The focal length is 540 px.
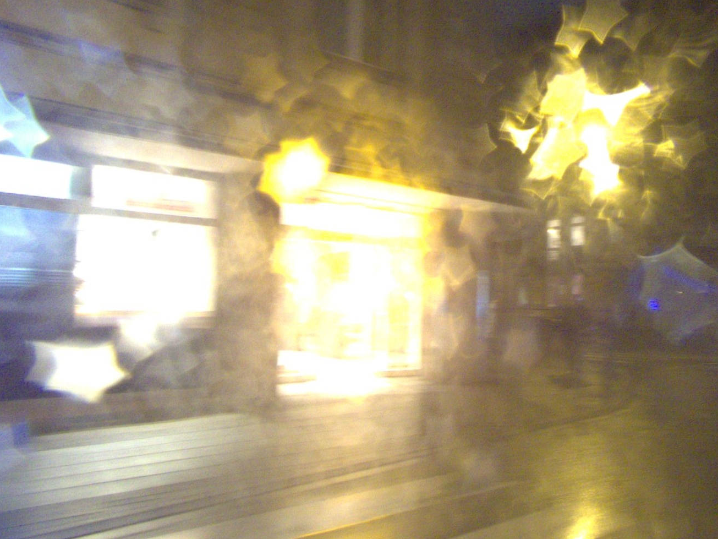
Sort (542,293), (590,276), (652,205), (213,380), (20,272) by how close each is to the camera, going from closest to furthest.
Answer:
(20,272)
(213,380)
(652,205)
(590,276)
(542,293)

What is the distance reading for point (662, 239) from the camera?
2844cm

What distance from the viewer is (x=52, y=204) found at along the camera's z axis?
6.52 m

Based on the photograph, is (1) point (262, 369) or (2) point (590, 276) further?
(2) point (590, 276)

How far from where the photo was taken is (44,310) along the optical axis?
6462mm

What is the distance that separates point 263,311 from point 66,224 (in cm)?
259

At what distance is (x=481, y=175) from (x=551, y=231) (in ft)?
87.2

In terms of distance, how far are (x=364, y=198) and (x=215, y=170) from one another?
8.56ft

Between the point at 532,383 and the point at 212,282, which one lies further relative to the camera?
the point at 532,383

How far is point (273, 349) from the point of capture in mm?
7789

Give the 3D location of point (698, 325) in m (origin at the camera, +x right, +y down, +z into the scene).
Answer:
(17.41, 2.73, 26.51)

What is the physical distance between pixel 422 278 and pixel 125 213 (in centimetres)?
497

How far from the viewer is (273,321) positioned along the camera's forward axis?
7.83 meters

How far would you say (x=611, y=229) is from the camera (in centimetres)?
3188

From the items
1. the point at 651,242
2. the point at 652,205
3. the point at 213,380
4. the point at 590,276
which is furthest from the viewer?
the point at 590,276

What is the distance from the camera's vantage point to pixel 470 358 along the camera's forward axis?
9.72 m

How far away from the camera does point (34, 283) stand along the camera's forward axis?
21.0ft

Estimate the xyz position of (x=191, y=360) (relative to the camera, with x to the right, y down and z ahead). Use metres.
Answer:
(-2.18, 1.14, 7.21)

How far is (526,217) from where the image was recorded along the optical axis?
10.3 m

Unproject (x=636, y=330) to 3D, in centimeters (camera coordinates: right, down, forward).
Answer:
(1236, 261, 2319)

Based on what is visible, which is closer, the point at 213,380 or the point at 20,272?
the point at 20,272

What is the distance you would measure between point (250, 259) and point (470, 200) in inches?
145

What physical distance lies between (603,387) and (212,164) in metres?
7.17
